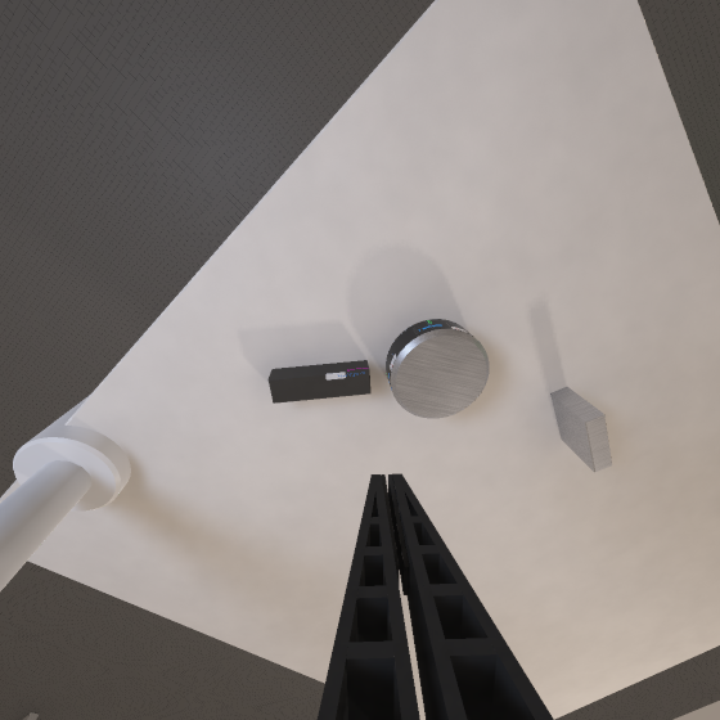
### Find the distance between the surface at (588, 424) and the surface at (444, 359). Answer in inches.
~5.7 in

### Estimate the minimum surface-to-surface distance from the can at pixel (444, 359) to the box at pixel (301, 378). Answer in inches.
~0.6 in

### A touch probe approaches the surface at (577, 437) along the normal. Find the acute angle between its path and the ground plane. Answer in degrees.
~0°

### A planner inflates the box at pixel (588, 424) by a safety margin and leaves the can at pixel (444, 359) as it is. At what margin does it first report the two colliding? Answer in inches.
~3.6 in

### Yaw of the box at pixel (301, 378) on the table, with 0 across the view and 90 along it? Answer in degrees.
~4°

